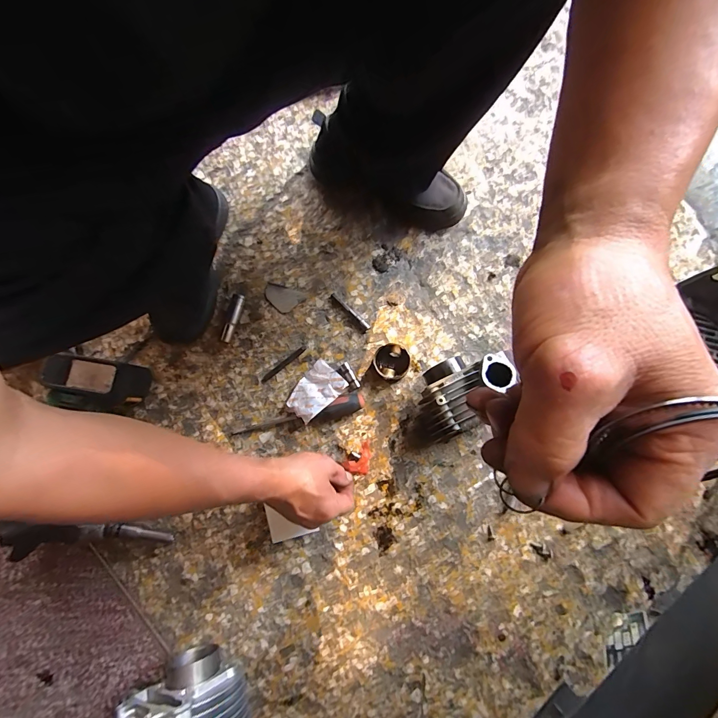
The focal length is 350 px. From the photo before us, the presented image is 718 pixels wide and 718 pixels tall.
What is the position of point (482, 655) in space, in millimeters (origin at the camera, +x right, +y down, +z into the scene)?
(162, 387, 461)

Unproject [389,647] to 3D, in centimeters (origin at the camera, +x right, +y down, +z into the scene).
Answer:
(4.0, 38.2, 46.8)

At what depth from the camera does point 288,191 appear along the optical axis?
23.42 inches

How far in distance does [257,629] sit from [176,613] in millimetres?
112

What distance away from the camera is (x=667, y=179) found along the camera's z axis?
12.5 centimetres

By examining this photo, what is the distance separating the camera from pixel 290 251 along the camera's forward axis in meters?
0.574

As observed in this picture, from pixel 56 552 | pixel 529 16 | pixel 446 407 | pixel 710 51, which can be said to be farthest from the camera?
pixel 56 552

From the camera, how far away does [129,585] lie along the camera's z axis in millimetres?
488

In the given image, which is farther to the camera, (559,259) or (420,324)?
(420,324)

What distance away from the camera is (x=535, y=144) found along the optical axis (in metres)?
0.586

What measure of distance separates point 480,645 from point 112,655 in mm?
487

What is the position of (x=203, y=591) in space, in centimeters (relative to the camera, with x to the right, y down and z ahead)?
(-21.3, 31.8, 48.6)

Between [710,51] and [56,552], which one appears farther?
[56,552]

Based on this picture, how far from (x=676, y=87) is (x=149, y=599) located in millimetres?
684

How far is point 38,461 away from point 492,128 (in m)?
0.727

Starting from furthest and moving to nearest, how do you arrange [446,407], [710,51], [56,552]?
[56,552], [446,407], [710,51]

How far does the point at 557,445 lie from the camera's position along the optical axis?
0.120 meters

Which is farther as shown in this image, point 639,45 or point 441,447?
point 441,447

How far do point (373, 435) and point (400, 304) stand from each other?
0.205 meters

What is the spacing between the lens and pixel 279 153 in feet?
1.989

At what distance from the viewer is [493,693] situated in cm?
45.1

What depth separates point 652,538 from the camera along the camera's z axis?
1.568 feet

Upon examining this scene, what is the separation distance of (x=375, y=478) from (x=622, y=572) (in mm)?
353
